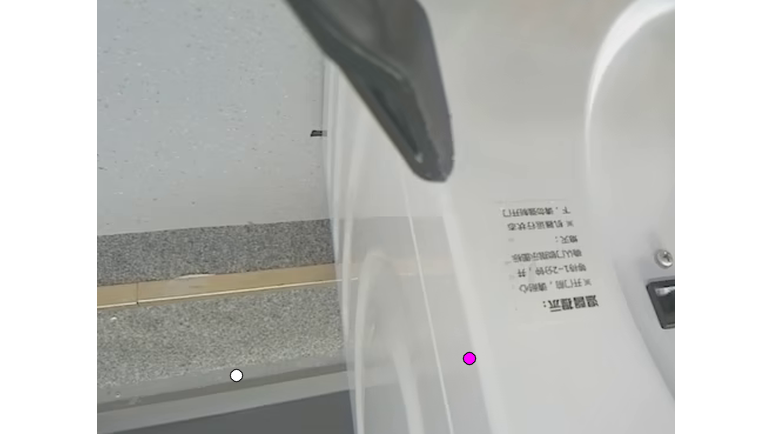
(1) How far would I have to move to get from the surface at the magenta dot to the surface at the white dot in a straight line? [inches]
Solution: 38 inches
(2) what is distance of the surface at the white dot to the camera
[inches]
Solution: 43 inches
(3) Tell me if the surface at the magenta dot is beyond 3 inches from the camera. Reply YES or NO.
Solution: YES
